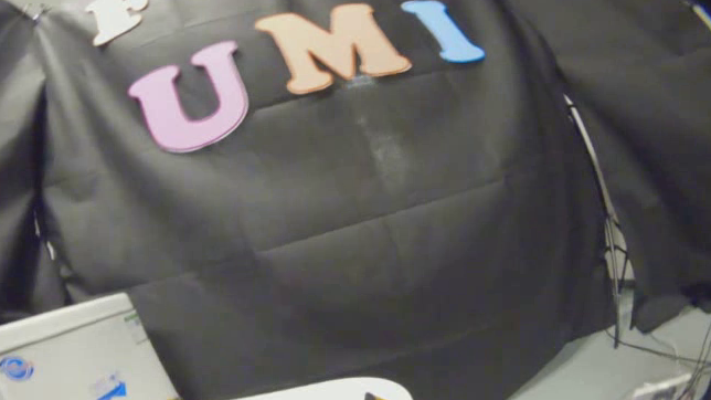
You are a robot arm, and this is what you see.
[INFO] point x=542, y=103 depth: 93.5 cm
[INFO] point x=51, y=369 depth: 31.2 cm
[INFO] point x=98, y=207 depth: 75.5 cm
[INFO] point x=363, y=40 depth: 88.1 cm
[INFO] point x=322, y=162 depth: 81.6 cm
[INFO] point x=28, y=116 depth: 67.3 cm
